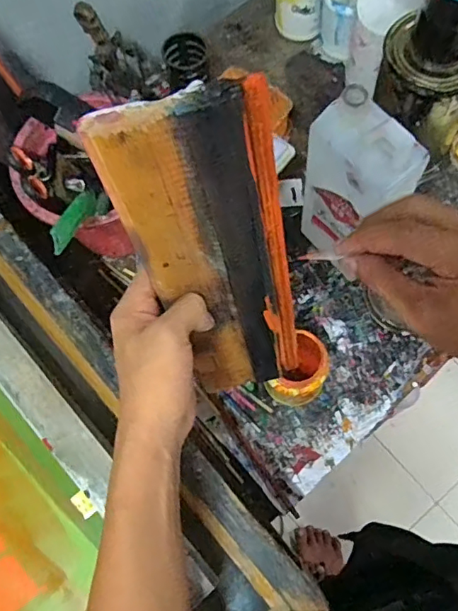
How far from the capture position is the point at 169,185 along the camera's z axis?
0.973 feet

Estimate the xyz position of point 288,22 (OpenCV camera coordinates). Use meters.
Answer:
(0.082, -0.373, 0.728)

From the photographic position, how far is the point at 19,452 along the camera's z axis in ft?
1.417

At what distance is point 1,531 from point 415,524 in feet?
3.737

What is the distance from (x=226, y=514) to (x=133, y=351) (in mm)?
167

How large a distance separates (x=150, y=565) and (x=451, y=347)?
0.232 metres

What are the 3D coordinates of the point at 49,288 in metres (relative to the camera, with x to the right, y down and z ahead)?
(-0.160, -0.013, 0.480)

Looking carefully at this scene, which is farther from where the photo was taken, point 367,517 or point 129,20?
point 367,517

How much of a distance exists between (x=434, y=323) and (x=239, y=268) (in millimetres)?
133

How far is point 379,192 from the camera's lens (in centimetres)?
45.4

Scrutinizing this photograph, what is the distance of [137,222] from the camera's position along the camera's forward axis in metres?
0.311

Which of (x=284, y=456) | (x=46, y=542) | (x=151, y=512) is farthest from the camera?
(x=284, y=456)

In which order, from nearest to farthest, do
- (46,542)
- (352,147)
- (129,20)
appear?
(46,542), (352,147), (129,20)

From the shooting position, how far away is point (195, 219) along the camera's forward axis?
319 mm

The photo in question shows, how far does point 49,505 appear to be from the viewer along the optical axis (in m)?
0.415

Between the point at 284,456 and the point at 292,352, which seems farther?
the point at 284,456

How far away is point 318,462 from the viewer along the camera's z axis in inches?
21.55

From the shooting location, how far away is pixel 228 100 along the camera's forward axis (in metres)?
0.263

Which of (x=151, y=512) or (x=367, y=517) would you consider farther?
(x=367, y=517)

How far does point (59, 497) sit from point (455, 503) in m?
1.145

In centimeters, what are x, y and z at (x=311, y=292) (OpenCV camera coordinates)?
(10.0, -1.5, 61.6)

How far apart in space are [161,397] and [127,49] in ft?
1.436

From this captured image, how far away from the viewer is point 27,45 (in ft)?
2.321
